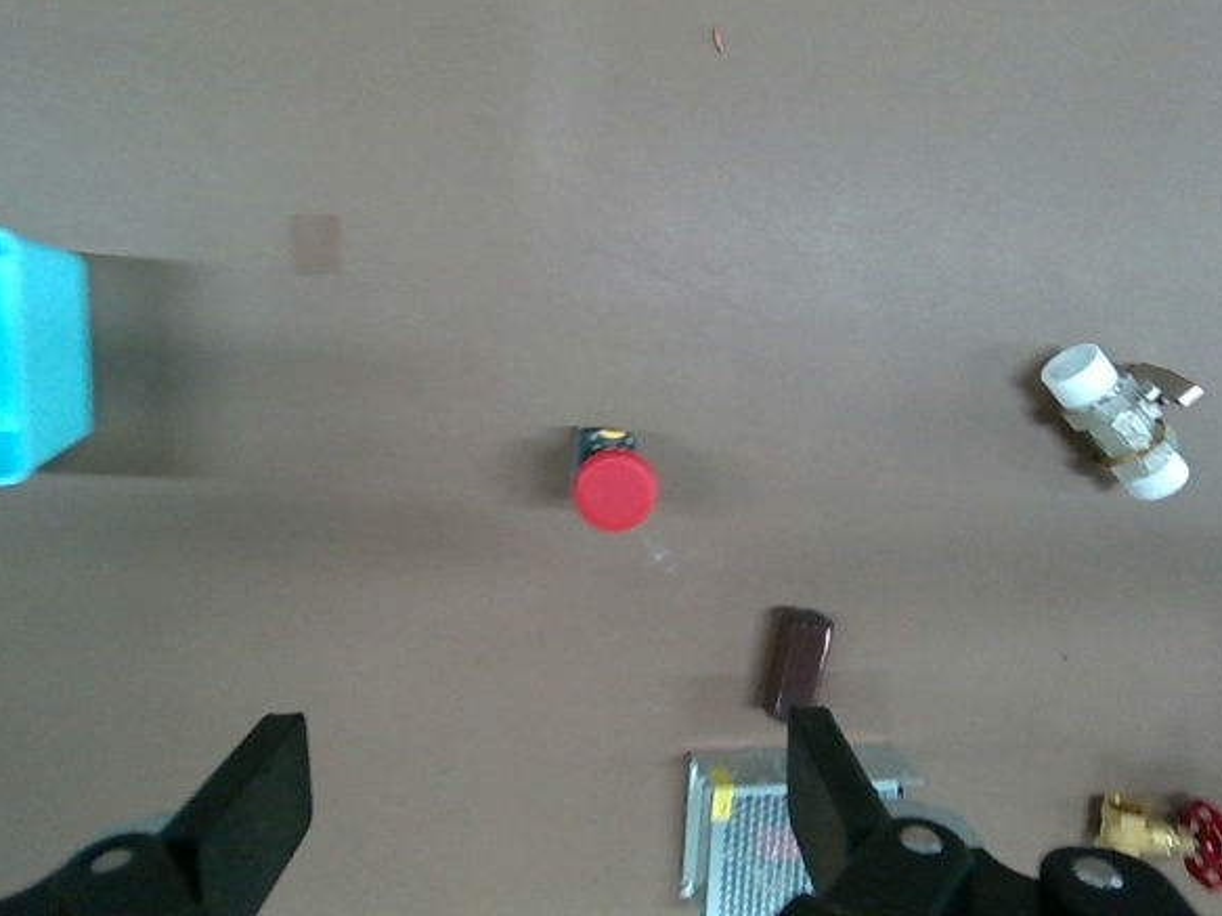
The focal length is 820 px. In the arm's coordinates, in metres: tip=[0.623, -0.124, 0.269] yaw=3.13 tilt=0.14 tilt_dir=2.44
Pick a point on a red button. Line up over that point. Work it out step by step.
Red button: pixel (613, 481)
Spot straight below the gripper: (527, 446)
Error right in the image ≈ 0.038 m
Error up in the image ≈ -0.003 m
Image right, in the arm's axes = (cos(yaw), sin(yaw)) = (cos(3.13), sin(3.13)) = (-1.000, 0.012)
Image up, in the arm's axes = (-sin(yaw), cos(yaw)) = (-0.012, -1.000)
Move = error right × image right + error up × image up = 0.038 × (-1.000, 0.012) + (-0.003) × (-0.012, -1.000) = (-0.038, 0.003) m
Target = tip + move = (0.623, -0.124) + (-0.038, 0.003) = (0.585, -0.121) m
Length of the move = √((-0.038)² + 0.003²) = 0.038 m
Lined up already (within 0.02 m)? 0.038 ≥ 0.02, so no
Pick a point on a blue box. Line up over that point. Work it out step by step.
Blue box: pixel (22, 351)
Spot straight below the gripper: (527, 446)
Error right in the image ≈ -0.211 m
Error up in the image ≈ 0.065 m
Image right, in the arm's axes = (cos(yaw), sin(yaw)) = (cos(3.13), sin(3.13)) = (-1.000, 0.012)
Image up, in the arm's axes = (-sin(yaw), cos(yaw)) = (-0.012, -1.000)
Move = error right × image right + error up × image up = -0.211 × (-1.000, 0.012) + 0.065 × (-0.012, -1.000) = (0.210, -0.068) m
Target = tip + move = (0.623, -0.124) + (0.210, -0.068) = (0.833, -0.192) m
Length of the move = √(0.210² + (-0.068)²) = 0.221 m
Lined up already (within 0.02 m)? 0.221 ≥ 0.02, so no
